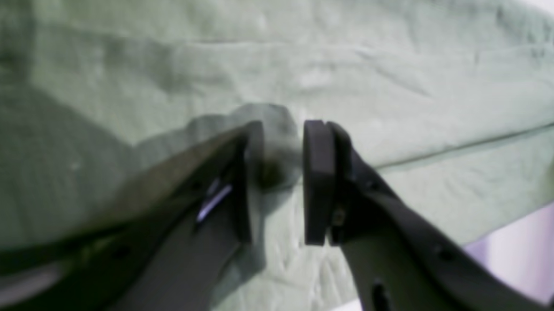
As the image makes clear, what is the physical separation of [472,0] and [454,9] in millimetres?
21

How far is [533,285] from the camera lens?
0.986 feet

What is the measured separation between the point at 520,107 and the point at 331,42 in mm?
209

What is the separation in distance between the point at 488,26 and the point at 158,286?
0.263 meters

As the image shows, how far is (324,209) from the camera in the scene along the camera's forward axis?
0.092 meters

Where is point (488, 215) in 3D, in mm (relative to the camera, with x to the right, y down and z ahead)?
(175, 49, 229)

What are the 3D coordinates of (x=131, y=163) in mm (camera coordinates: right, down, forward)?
(-49, 3, 102)

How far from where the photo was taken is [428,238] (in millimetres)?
64

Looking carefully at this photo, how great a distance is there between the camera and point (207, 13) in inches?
4.30

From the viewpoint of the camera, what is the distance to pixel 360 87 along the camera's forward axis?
0.150m

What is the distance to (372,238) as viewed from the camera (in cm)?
7.8

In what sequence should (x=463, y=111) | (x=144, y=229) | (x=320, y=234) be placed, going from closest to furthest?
(x=144, y=229), (x=320, y=234), (x=463, y=111)

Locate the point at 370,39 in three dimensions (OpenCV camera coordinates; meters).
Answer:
(0.050, -0.061, 0.152)

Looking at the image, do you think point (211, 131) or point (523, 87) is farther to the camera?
point (523, 87)

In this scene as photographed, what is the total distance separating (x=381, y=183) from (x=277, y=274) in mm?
74

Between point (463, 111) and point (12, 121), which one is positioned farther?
point (463, 111)

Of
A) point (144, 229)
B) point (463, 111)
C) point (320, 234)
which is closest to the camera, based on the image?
point (144, 229)

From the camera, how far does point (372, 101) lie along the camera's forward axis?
155 mm

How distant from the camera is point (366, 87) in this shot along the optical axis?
0.152 metres

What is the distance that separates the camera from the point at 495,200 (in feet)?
0.767

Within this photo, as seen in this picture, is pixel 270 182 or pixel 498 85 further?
pixel 498 85

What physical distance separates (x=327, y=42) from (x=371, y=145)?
2.30 inches
